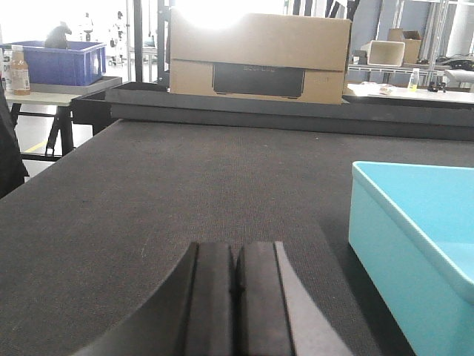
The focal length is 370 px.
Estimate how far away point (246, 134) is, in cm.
92.5
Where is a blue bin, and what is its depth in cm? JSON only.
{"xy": [78, 66], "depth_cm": 142.7}
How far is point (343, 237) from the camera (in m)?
0.467
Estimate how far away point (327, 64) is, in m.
0.974
